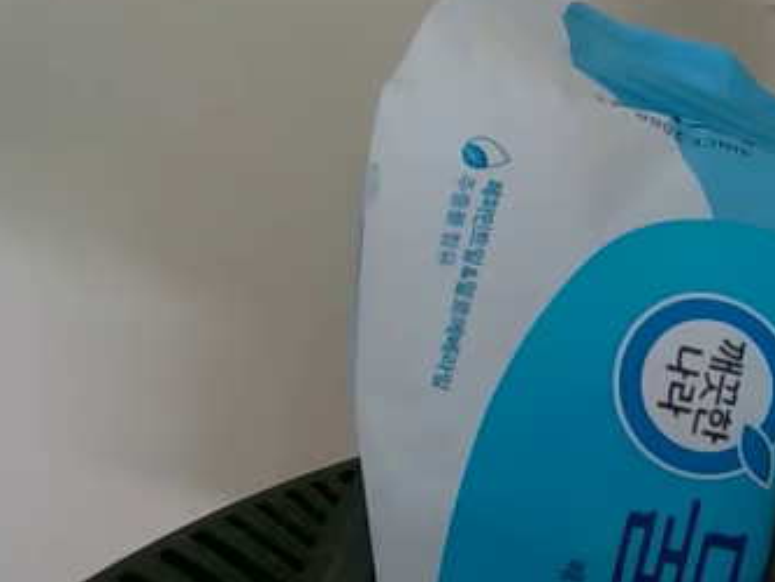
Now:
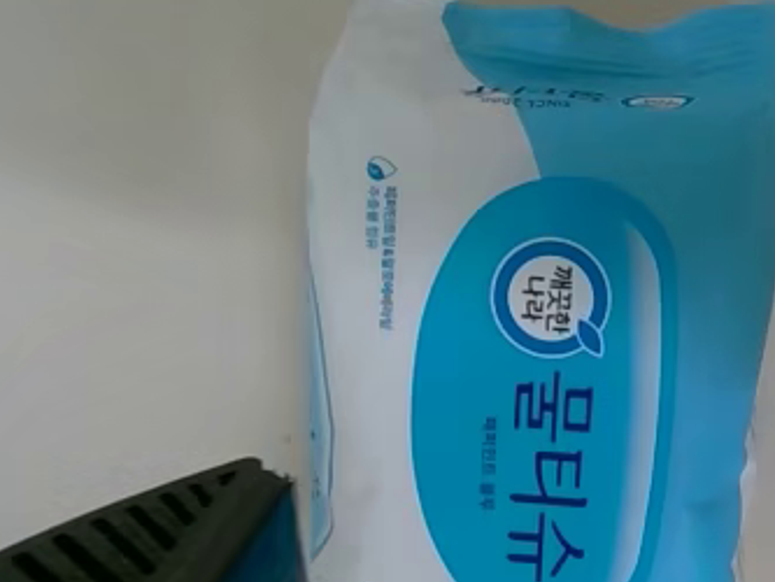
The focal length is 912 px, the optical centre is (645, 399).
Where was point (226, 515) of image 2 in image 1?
on the gripper
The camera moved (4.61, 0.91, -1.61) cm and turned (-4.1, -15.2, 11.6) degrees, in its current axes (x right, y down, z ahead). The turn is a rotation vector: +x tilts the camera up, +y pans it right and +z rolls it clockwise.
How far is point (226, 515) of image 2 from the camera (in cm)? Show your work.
In image 1: it moves with the camera, so can't triangulate
Estimated depth ≈ 10.6 cm
